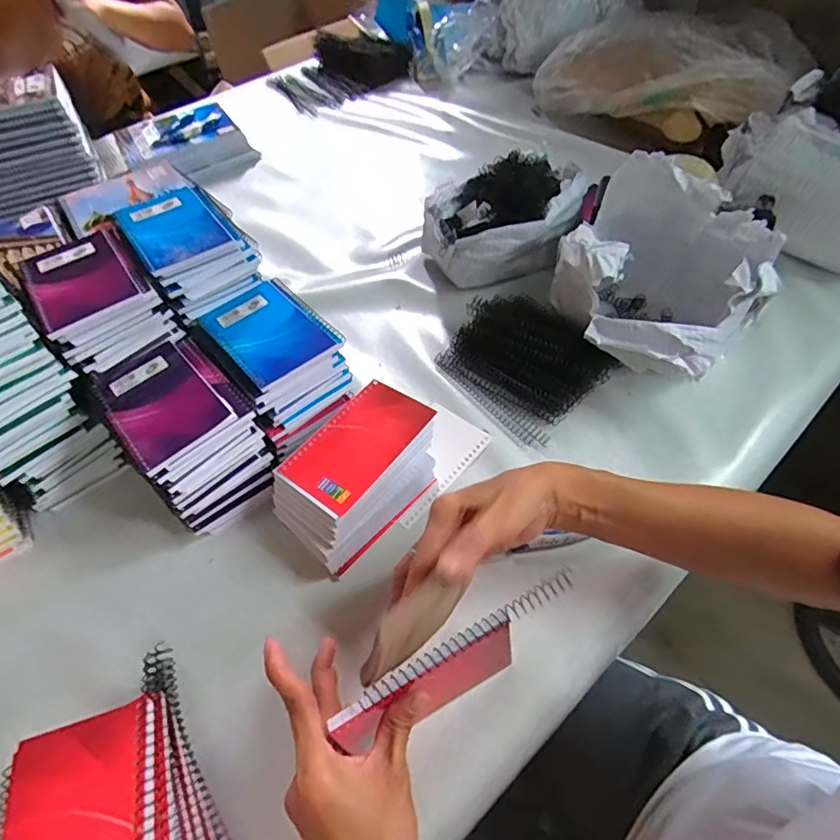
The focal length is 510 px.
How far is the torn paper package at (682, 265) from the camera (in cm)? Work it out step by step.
Opposite edges: (718, 184), (591, 344)
True size ~ 21.6 cm
Size in the image = sqrt((718 - 591)**2 + (344 - 184)**2) = 204 px
Depth = focal length * true size / size in the image = 510 * 21.6 / 204 = 54.0 cm
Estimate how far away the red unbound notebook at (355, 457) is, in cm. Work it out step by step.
Opposite edges: (404, 394), (308, 495)
True size ~ 12.5 cm
Size in the image = sqrt((404 - 308)**2 + (495 - 394)**2) = 139 px
Depth = focal length * true size / size in the image = 510 * 12.5 / 139 = 45.9 cm
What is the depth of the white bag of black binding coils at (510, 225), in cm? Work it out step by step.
Opposite edges: (430, 258), (588, 178)
True size ~ 22.2 cm
Size in the image = sqrt((588 - 430)**2 + (258 - 178)**2) = 177 px
Depth = focal length * true size / size in the image = 510 * 22.2 / 177 = 64.0 cm
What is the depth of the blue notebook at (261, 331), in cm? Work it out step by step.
Opposite edges: (197, 320), (342, 343)
True size ~ 14.0 cm
Size in the image = sqrt((342 - 197)**2 + (343 - 320)**2) = 147 px
Depth = focal length * true size / size in the image = 510 * 14.0 / 147 = 48.6 cm
